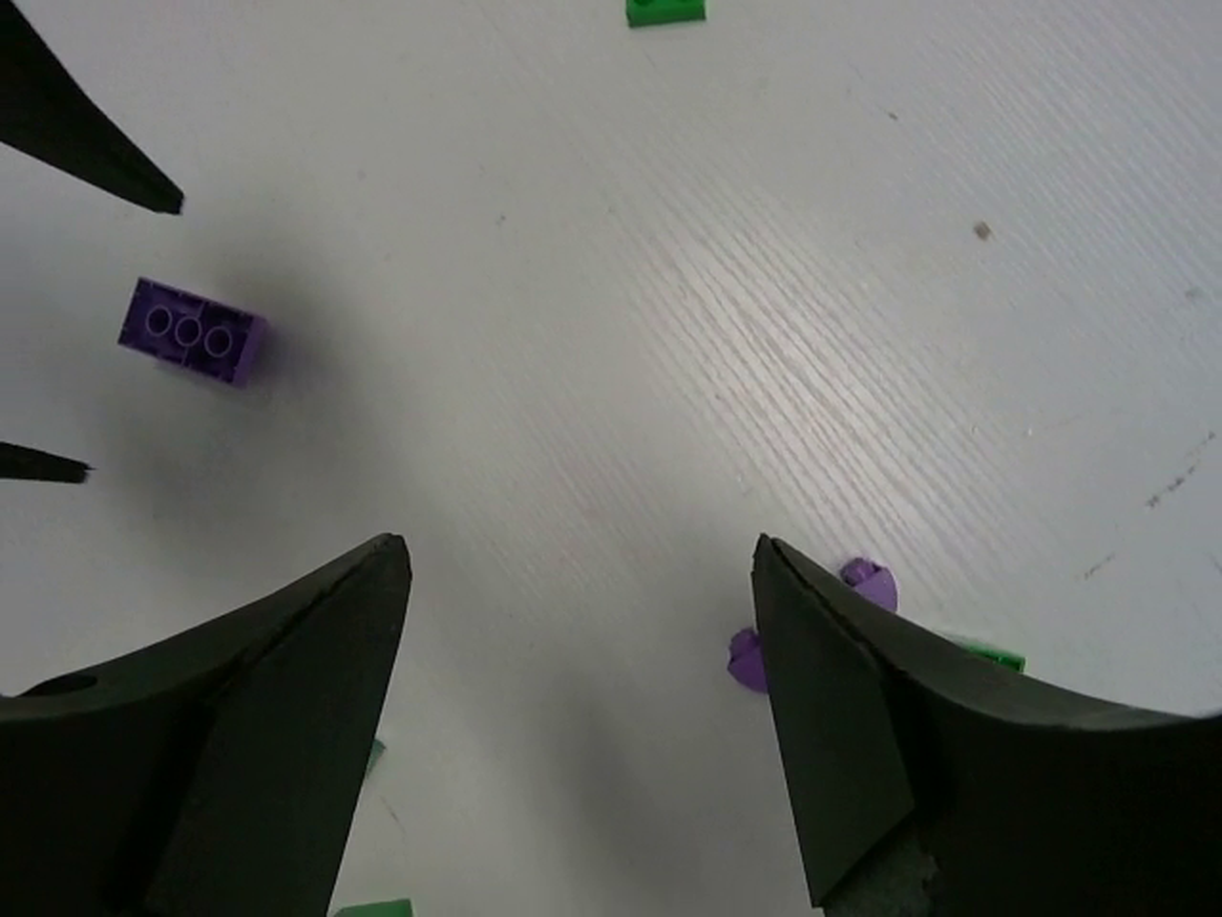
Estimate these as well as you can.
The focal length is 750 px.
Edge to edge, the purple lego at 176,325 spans 31 millimetres.
